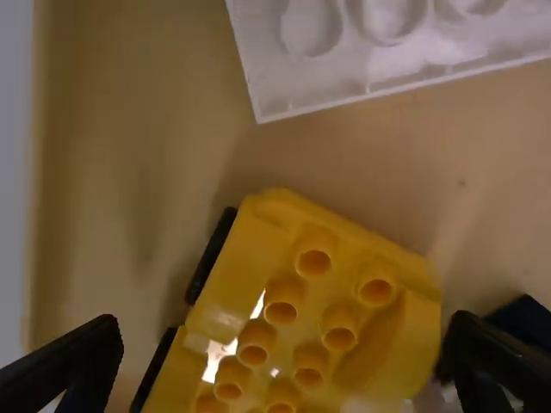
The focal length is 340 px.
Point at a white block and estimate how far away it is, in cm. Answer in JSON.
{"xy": [396, 44], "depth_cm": 6.8}
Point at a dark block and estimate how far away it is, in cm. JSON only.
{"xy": [523, 323], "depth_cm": 10.2}
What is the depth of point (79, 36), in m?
0.08
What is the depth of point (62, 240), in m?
0.10
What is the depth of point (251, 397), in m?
0.10
